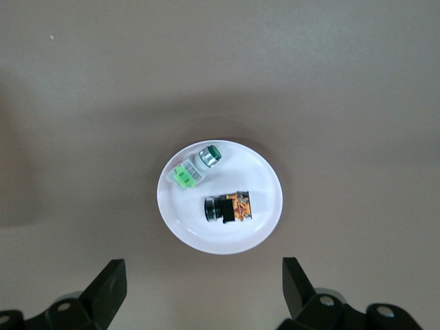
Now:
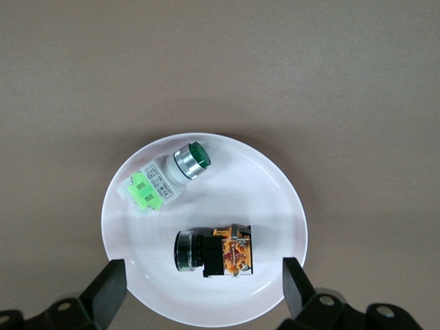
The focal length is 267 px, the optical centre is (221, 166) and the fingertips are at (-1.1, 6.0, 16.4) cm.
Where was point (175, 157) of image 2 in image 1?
[200, 155]
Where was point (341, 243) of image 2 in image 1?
[303, 197]
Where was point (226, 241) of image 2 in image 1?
[234, 201]
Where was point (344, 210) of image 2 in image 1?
[303, 178]
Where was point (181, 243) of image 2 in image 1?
[208, 205]
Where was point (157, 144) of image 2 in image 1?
[188, 148]
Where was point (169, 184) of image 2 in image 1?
[198, 172]
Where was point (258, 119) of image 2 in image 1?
[248, 128]
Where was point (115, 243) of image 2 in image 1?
[166, 211]
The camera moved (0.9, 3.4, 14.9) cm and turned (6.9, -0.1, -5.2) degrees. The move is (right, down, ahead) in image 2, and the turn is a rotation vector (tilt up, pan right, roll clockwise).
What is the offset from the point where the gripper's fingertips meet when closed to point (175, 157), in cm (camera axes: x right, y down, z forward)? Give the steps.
Match in image 1: (200, 155)
Lens distortion: small
Without the rotation = (200, 155) rotated by (-6.9, 0.1, 5.2) degrees = (200, 185)
Disparity in y = 185 - 157 = 28 px
Pixels from centre = 185 - 166 = 19 px
Depth = (focal length * move down - pixels from centre * move ahead) / disparity = (267 * 3.4 - 19 * 14.9) / 28 = (907.8 - 283.1) / 28 = 624.7 / 28 = 22.3 cm
Right of the camera = (x - centre x) * depth / focal length = (175 - 221) * 22.3 / 267 = -3.8 cm
Down from the camera = (y - centre y) * depth / focal length = (157 - 166) * 22.3 / 267 = -0.8 cm
Offset = (right, down, depth) - fingertips = (-3.8, -0.8, 22.3) - (-1.1, 6.0, 16.4) = (-2.7, -6.8, 5.9) cm
Between the fingers? no
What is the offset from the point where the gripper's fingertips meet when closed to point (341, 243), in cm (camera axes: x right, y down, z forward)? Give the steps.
Match in image 1: (303, 197)
Lens distortion: small
Without the rotation = (303, 197) rotated by (-6.9, 0.1, 5.2) degrees = (301, 238)
Disparity in x = 301 - 341 = -40 px
Pixels from centre = 301 - 221 = 80 px
Depth = (focal length * move right - pixels from centre * move ahead) / disparity = (267 * 0.9 - 80 * 14.9) / (-40) = (240.3 - 1192) / (-40) = -951.7 / (-40) = 23.8 cm
Right of the camera = (x - centre x) * depth / focal length = (341 - 221) * 23.8 / 267 = 10.7 cm
Down from the camera = (y - centre y) * depth / focal length = (243 - 166) * 23.8 / 267 = 6.9 cm
Offset = (right, down, depth) - fingertips = (10.7, 6.9, 23.8) - (-1.1, 6.0, 16.4) = (11.8, 0.9, 7.4) cm
Between the fingers? no
